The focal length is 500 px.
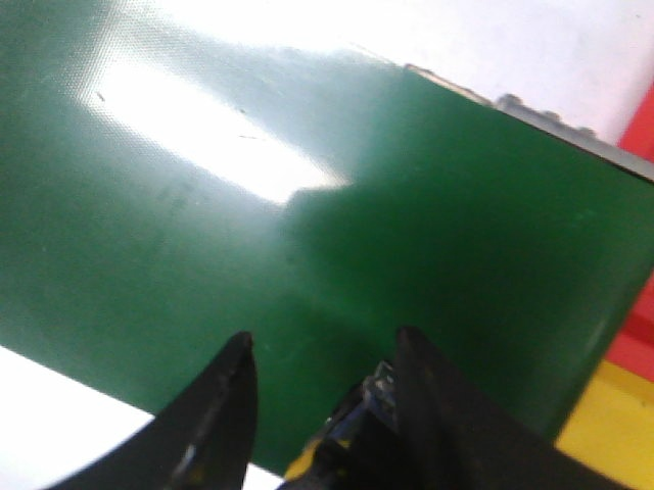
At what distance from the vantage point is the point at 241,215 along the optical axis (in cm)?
17.5

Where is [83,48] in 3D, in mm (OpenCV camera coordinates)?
(-82, -63, 173)

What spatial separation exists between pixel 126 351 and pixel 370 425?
4.29 inches

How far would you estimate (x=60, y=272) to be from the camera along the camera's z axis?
0.587 ft

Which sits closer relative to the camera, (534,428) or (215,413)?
(215,413)

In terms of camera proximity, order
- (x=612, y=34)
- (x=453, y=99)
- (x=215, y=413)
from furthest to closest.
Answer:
1. (x=612, y=34)
2. (x=453, y=99)
3. (x=215, y=413)

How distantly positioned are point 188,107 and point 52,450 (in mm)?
197

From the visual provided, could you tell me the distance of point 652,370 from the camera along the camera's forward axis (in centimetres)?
20.9

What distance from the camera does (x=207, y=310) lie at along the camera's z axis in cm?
17.8

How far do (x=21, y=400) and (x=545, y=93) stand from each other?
296 mm

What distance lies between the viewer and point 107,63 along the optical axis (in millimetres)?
173

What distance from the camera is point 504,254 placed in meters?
0.172

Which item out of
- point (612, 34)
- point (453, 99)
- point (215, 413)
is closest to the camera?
point (215, 413)

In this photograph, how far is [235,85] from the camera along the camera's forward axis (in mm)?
172

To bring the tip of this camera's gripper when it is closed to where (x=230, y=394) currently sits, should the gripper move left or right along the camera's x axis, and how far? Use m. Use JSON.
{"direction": "left", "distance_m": 0.019}

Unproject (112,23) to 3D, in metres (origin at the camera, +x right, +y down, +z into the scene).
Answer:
(-0.071, -0.071, 0.172)

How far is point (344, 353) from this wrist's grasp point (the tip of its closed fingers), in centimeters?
6.2

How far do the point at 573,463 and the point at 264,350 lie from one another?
125 millimetres

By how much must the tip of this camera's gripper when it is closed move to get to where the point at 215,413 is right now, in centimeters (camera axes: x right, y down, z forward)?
(-2.0, -0.4, -3.7)

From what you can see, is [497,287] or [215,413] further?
[497,287]

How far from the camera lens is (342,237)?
0.571 ft

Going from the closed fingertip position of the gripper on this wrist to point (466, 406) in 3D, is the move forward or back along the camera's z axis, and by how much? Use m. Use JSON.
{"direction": "back", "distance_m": 0.036}

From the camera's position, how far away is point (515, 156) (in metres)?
0.169

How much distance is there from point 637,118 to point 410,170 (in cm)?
10.4

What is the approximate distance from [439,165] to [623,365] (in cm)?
12.1

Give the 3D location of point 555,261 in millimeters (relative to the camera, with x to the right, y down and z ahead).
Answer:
(78, 10, 171)
